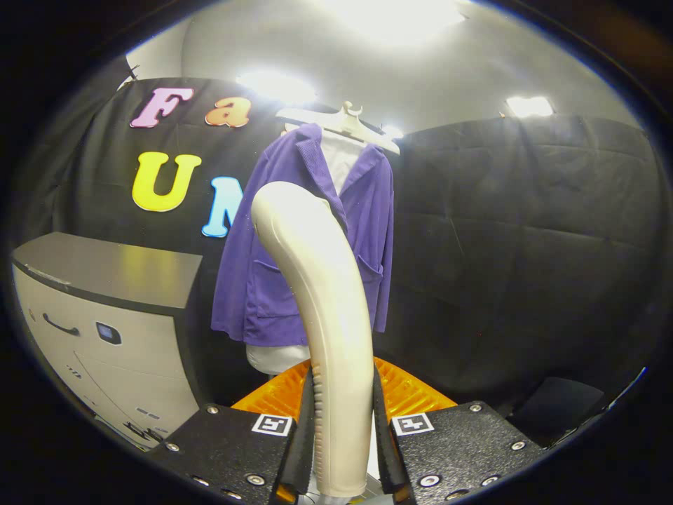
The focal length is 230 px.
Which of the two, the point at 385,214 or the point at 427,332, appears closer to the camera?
the point at 385,214

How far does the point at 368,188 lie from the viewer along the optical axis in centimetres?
52.7

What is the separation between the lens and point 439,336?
2.649ft

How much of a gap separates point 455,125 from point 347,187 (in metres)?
0.961

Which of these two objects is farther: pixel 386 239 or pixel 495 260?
pixel 495 260

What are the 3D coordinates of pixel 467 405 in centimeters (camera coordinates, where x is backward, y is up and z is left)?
(-5.7, -6.6, -5.0)

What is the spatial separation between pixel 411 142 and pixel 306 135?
3.463 ft

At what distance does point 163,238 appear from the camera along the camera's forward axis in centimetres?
77.5

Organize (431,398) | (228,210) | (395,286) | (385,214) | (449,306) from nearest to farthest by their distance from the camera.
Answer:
(431,398)
(385,214)
(449,306)
(228,210)
(395,286)

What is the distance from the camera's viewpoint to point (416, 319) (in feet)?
3.042

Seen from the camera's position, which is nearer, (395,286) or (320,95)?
(395,286)

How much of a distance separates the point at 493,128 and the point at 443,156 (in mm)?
339

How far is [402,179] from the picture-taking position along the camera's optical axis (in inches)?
47.89

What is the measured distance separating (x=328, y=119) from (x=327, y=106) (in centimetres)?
87.4

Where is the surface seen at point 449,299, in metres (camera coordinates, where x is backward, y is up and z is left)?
(-0.816, -0.209, -0.449)

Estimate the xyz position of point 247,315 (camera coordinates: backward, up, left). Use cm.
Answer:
(-42.7, -14.4, 18.1)

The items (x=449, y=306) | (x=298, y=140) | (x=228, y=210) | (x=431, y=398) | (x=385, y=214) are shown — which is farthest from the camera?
(x=228, y=210)

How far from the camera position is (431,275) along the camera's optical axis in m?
0.916

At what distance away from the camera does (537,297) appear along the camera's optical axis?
0.524 m

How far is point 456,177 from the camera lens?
89.9 centimetres

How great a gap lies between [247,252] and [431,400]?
1.440 ft

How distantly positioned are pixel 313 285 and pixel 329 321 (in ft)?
0.071

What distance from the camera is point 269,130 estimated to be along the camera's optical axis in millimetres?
969
